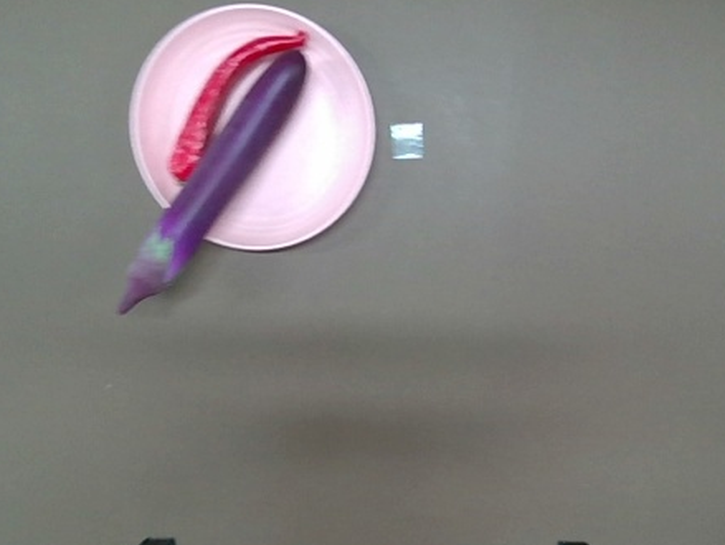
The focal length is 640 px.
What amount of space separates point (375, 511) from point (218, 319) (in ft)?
0.76

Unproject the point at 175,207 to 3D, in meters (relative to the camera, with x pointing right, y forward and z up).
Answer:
(-0.149, 0.530, 0.052)

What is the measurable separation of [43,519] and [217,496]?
6.50 inches

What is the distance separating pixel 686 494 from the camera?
1.912 feet

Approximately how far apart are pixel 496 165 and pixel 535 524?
34.1 cm

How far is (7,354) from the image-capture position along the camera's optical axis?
1.951 feet

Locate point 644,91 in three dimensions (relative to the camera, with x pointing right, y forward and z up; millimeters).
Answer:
(247, 552, 158)

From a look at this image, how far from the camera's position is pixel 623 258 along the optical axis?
0.56 m

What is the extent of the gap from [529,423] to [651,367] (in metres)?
0.12

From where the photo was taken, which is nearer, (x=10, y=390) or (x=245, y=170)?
(x=245, y=170)

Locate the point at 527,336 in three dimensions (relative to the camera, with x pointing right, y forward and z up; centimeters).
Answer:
(15.2, 57.5, -5.8)

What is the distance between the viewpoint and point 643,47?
0.55m

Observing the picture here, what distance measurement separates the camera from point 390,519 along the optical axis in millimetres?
596

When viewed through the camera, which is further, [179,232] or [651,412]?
[651,412]

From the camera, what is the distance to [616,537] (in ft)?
1.93

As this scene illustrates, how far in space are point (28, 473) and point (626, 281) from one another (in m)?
0.58

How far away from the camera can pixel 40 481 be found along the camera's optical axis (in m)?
0.60

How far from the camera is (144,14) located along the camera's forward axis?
0.56 m

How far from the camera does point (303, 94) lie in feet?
1.84

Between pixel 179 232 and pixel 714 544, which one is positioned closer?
pixel 179 232

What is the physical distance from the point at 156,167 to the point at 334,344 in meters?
0.21
